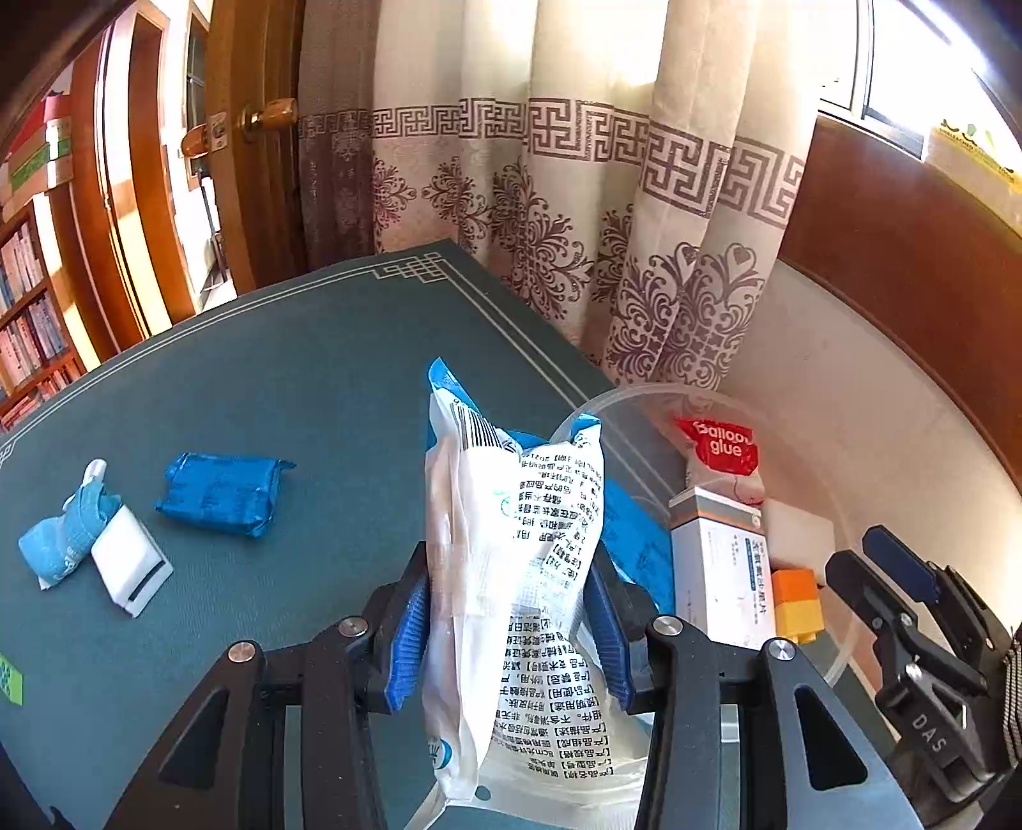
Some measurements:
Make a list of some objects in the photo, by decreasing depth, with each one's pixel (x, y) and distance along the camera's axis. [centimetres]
clear plastic bowl: [638, 457], 25.6 cm
red balloon glue packet: [722, 457], 23.2 cm
white eraser: [796, 537], 18.9 cm
blue packet: [238, 495], 18.0 cm
blue packet: [640, 550], 16.9 cm
white medicine box: [723, 582], 16.0 cm
orange and yellow block: [799, 618], 15.5 cm

